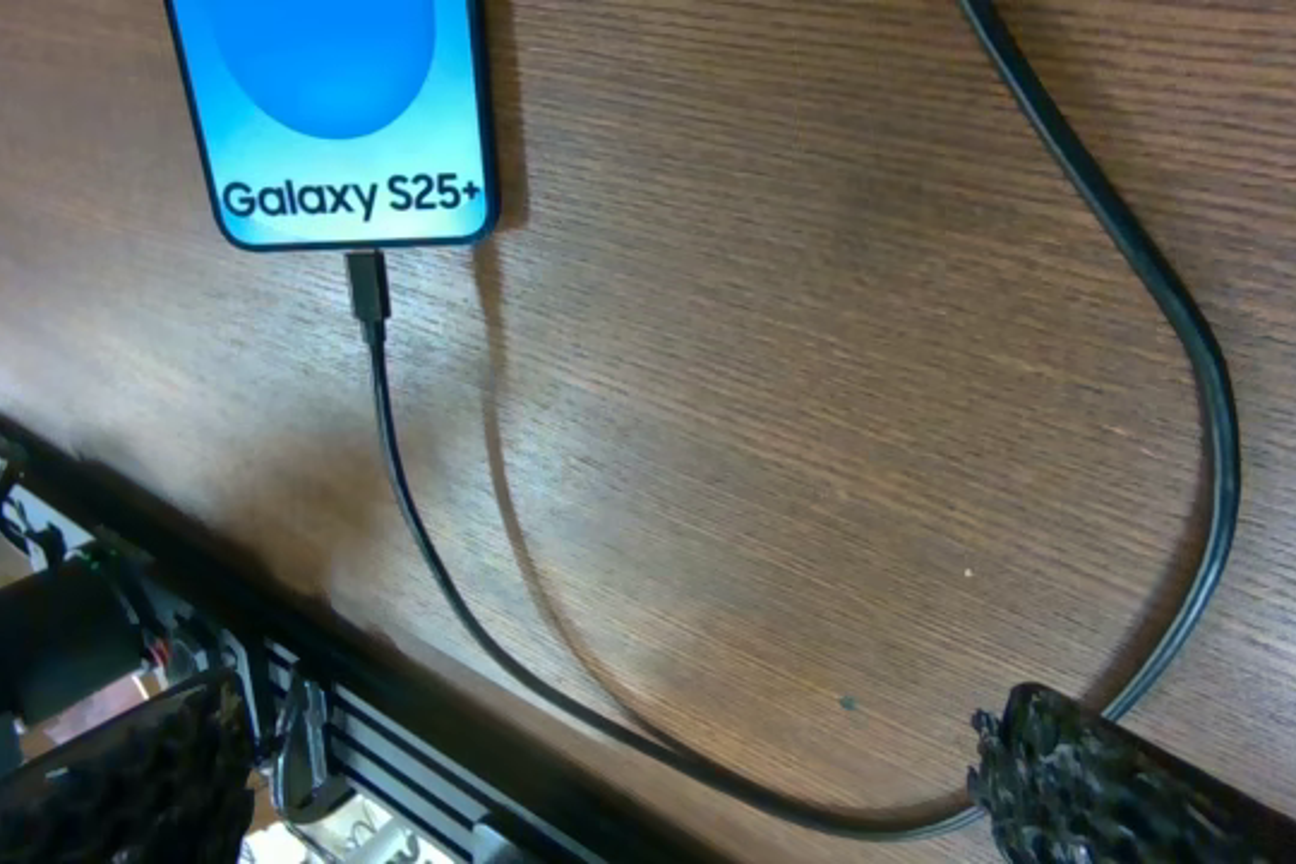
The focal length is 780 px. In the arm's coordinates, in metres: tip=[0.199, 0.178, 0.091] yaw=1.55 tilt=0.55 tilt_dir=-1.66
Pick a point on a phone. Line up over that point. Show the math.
Phone: pixel (337, 85)
Spot straight below the gripper: (871, 437)
Offset right in the picture ≈ -0.139 m
Offset up in the picture ≈ 0.074 m
Picture right, in the arm's axes = (cos(yaw), sin(yaw)) = (cos(1.55), sin(1.55)) = (0.021, 1.000)
Picture up, in the arm's axes = (-sin(yaw), cos(yaw)) = (-1.000, 0.021)
Move = offset right * picture right + offset up * picture up = -0.139 * (0.021, 1.000) + 0.074 * (-1.000, 0.021) = (-0.077, -0.137) m
Goal = tip + move = (0.199, 0.178) + (-0.077, -0.137) = (0.122, 0.041) m
Length of the move = sqrt((-0.077)^2 + (-0.137)^2) = 0.157 m
Lined up already (within 0.02 m)? 0.157 >= 0.02, so no
